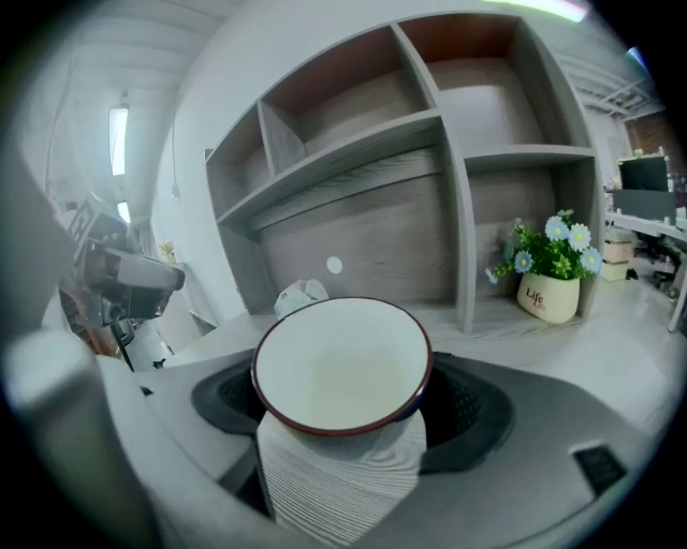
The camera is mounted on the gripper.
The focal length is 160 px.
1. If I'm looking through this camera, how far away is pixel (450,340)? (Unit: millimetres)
237 mm.
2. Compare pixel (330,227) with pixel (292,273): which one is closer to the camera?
Going with pixel (330,227).
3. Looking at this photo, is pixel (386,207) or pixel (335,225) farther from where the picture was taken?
Pixel (335,225) is further away.
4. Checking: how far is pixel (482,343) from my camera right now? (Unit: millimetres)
Pixel (482,343) sits about 203 mm away.
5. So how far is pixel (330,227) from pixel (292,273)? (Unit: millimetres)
roughly 227 mm
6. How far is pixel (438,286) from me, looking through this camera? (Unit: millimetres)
The depth is 360 mm.
